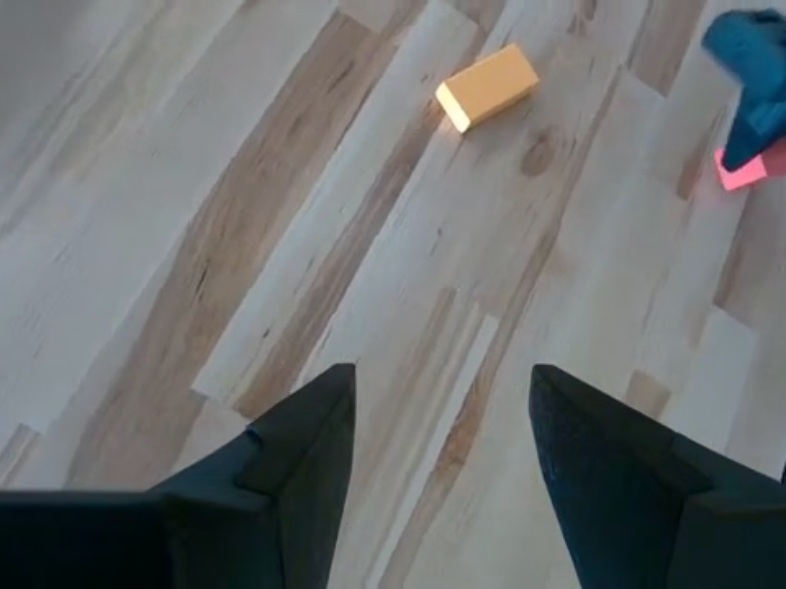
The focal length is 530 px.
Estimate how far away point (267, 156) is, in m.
0.286
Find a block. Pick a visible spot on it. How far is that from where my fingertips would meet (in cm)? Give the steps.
Where the fingertips would meet: pixel (452, 392), depth ≈ 11.0 cm
Block: pixel (495, 82), depth ≈ 31.7 cm
Ahead = object depth − fingertip depth = 31.7 − 11.0 = 20.7 cm
Right of the fingertips ≈ 4.5 cm
Down from the fingertips ≈ -14.9 cm
Distance = √(ahead² + right² + down²) = √(20.7² + 4.5² + (-14.9)²) = 25.9 cm
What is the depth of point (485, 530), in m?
0.288
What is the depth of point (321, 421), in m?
0.078
